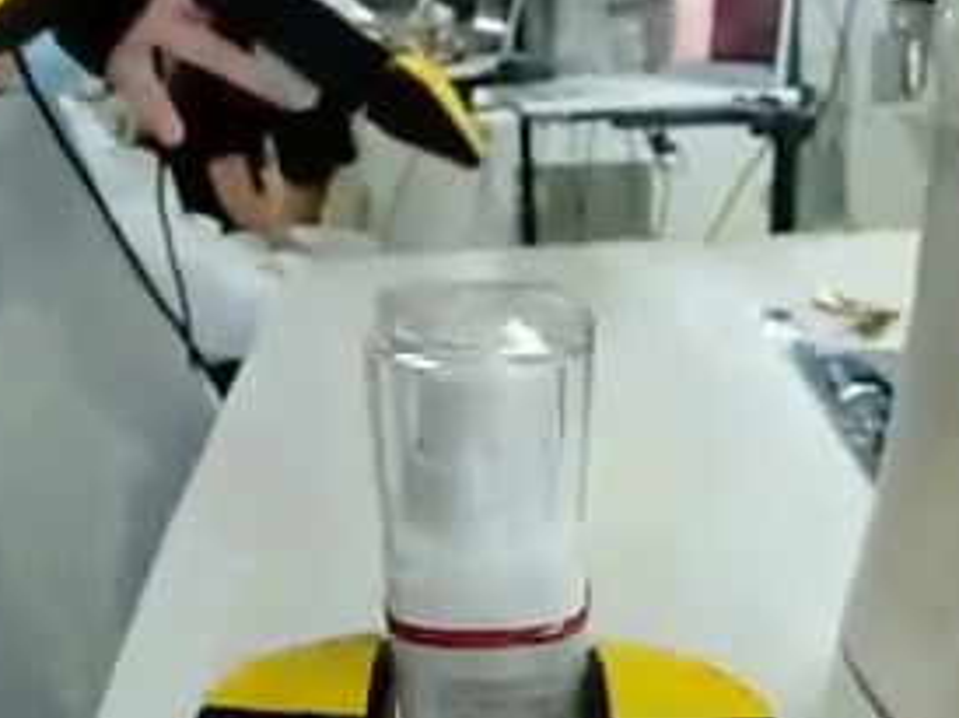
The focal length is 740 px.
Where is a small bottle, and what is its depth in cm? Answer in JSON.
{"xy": [477, 366], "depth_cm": 9.1}
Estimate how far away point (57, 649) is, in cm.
19.2
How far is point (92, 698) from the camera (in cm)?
18.6
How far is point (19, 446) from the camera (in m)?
0.227
